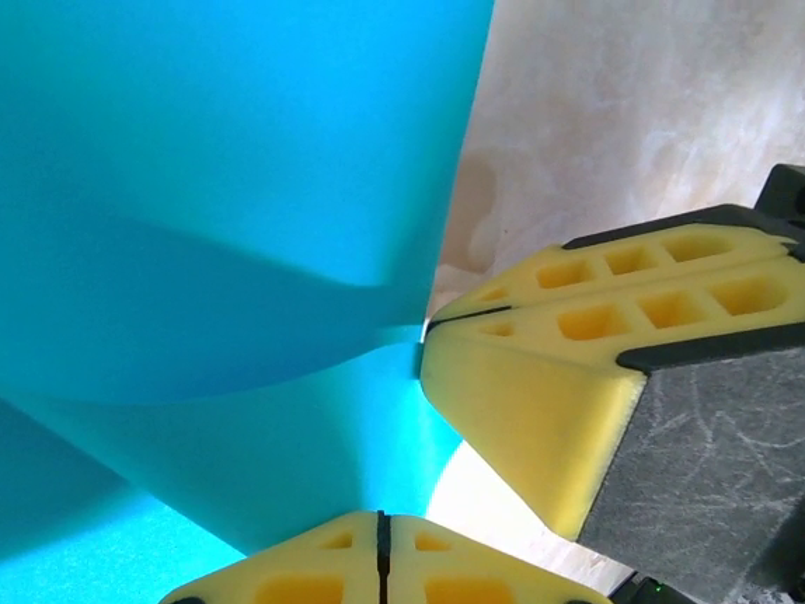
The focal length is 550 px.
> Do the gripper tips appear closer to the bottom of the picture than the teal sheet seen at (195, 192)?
yes
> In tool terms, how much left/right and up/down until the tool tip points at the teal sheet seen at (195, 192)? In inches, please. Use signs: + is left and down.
1.0, -2.2
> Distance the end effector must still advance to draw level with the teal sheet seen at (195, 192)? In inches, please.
0.3
